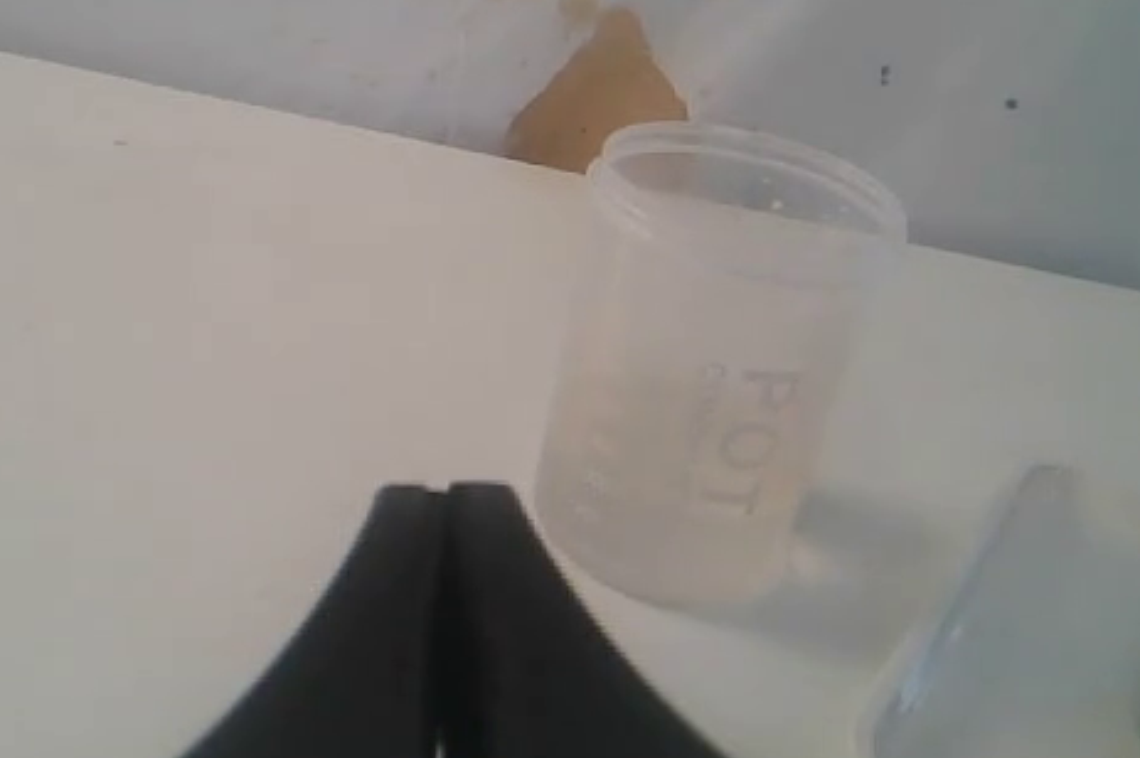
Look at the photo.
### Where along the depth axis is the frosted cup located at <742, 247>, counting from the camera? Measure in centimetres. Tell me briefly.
The frosted cup located at <742, 247> has a depth from the camera of 36.1 centimetres.

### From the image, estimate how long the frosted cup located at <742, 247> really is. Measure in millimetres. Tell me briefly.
Tip to tip, the frosted cup located at <742, 247> measures about 166 millimetres.

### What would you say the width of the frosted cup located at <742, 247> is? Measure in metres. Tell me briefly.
Width-wise, the frosted cup located at <742, 247> comes in at 0.086 metres.

